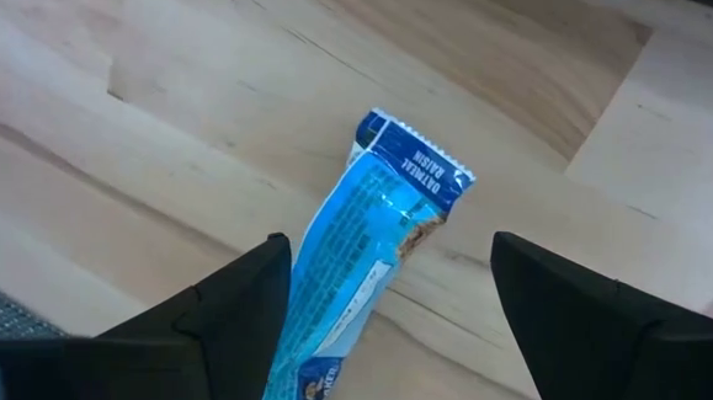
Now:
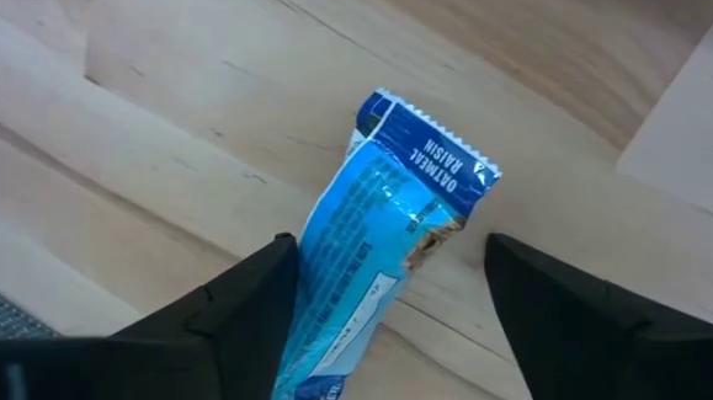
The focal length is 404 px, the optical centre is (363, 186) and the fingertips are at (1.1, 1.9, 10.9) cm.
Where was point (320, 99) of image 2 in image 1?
[323, 115]
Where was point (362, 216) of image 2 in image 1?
[363, 213]
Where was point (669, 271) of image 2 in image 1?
[608, 256]
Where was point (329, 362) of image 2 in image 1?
[331, 342]
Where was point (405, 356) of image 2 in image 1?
[394, 338]
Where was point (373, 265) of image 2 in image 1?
[372, 254]
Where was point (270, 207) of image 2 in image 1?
[276, 208]
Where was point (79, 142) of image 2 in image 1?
[98, 150]
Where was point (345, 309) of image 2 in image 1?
[347, 292]
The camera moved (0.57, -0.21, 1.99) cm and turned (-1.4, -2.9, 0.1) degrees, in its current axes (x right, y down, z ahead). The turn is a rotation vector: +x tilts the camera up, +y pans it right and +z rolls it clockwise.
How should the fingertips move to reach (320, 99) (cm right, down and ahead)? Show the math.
In image 1: (323, 115)
Lens distortion: small
Corrected for the turn = (323, 115) rotated by (1.4, 2.9, -0.1) degrees = (343, 105)
Parallax in x = 343 − 320 = 23 px
Pixels from centre = 343 − 363 = -20 px
Depth = (focal length × move right − pixels from centre × move ahead) / parallax = (404 × 0.57 − (-20) × 1.99) / 23 = (230.28 − (-39.8)) / 23 = 270.08 / 23 = 11.7 cm
Right of the camera = (x − centre x) × depth / focal length = (320 − 363) × 11.7 / 404 = -1.2 cm
Down from the camera = (y − centre y) × depth / focal length = (99 − 186) × 11.7 / 404 = -2.5 cm
Offset = (right, down, depth) − fingertips = (-1.2, -2.5, 11.7) − (1.1, 1.9, 10.9) = (-2.3, -4.4, 0.8) cm
Between the fingers? no
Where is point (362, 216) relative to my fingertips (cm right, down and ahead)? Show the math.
In image 1: (363, 213)
Lens distortion: small
Corrected for the turn = (363, 213) rotated by (1.4, 2.9, -0.1) degrees = (383, 203)
Parallax in x = 383 − 362 = 21 px
Pixels from centre = 383 − 363 = 20 px
Depth = (focal length × move right − pixels from centre × move ahead) / parallax = (404 × 0.57 − 20 × 1.99) / 21 = (230.28 − 39.8) / 21 = 190.48 / 21 = 9.1 cm
Right of the camera = (x − centre x) × depth / focal length = (362 − 363) × 9.1 / 404 = 0.0 cm
Down from the camera = (y − centre y) × depth / focal length = (216 − 186) × 9.1 / 404 = 0.7 cm
Offset = (right, down, depth) − fingertips = (0.0, 0.7, 9.1) − (1.1, 1.9, 10.9) = (-1.1, -1.2, -1.8) cm
Between the fingers? maybe
